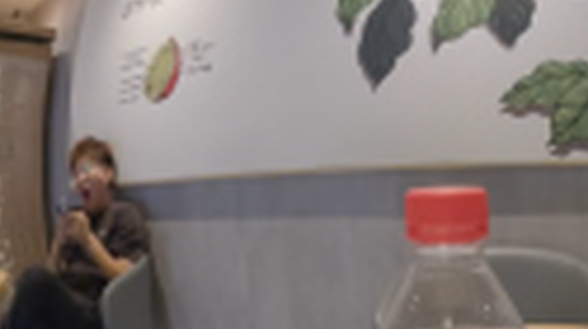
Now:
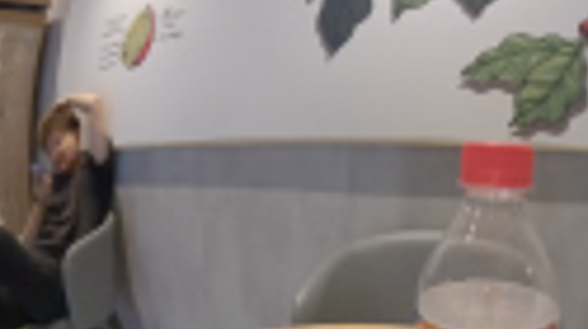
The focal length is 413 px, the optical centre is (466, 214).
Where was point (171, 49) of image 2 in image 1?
[202, 81]
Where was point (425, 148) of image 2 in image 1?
[470, 170]
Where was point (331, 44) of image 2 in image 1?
[374, 76]
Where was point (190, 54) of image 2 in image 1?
[224, 87]
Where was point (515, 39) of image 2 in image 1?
[546, 67]
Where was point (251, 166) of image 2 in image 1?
[297, 197]
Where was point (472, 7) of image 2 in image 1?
[505, 37]
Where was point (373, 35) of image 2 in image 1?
[415, 66]
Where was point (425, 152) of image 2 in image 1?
[470, 175]
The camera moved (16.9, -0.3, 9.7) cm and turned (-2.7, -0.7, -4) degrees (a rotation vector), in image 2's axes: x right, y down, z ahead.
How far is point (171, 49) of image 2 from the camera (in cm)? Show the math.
In image 1: (202, 81)
Lens distortion: too large to triangulate
Depth by eye ~ 116.0 cm
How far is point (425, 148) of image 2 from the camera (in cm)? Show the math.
In image 1: (470, 170)
Lens distortion: small
With the camera's turn undone = (470, 170) rotated by (2.7, 0.7, 4) degrees = (479, 151)
Disparity in x = 479 - 425 = 54 px
Pixels from centre = 479 - 466 = 13 px
Depth = (focal length * move right - pixels from centre * move ahead) / disparity = (413 * 16.9 - 13 * 9.7) / 54 = (6979.7 - 126.1) / 54 = 6853.6 / 54 = 126.9 cm
